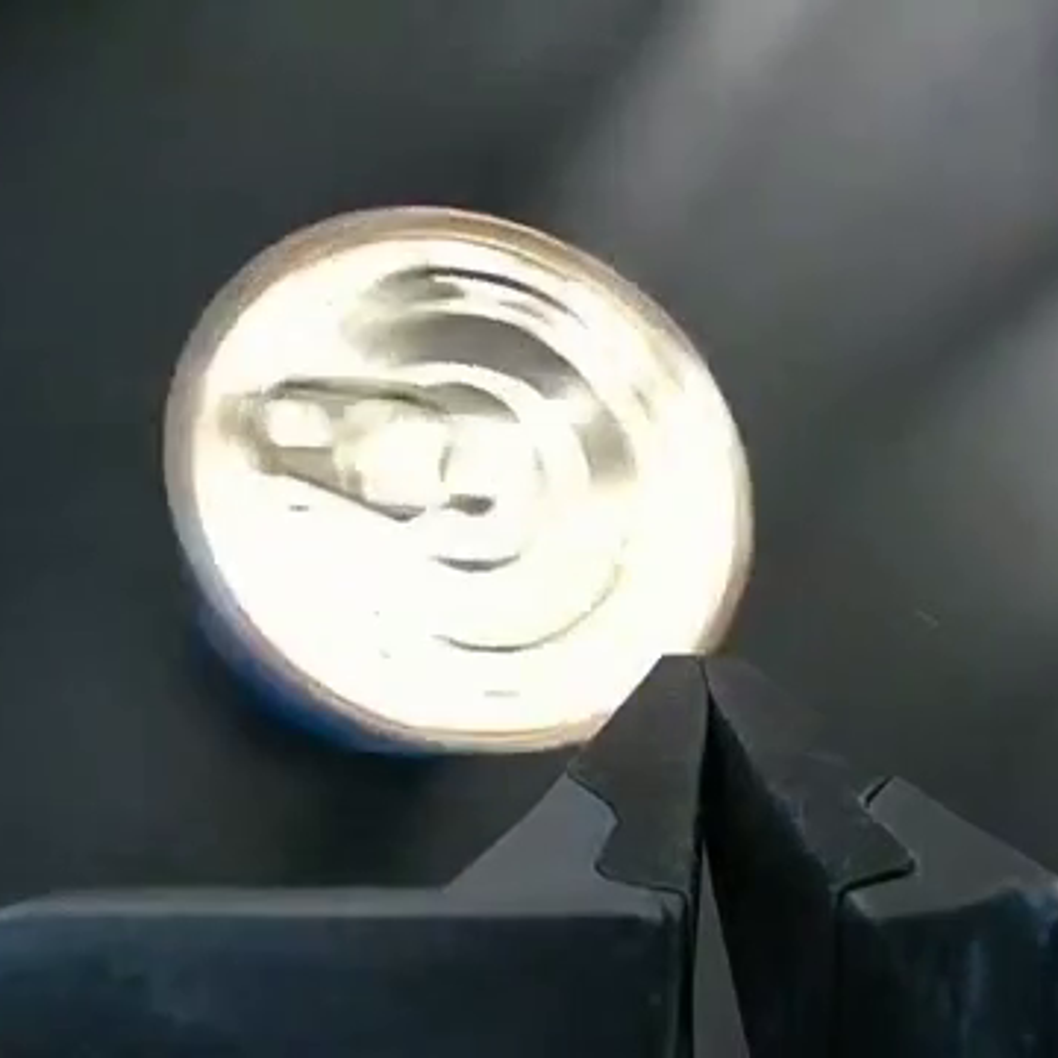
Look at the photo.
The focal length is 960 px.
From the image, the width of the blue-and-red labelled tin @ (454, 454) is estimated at eight centimetres.
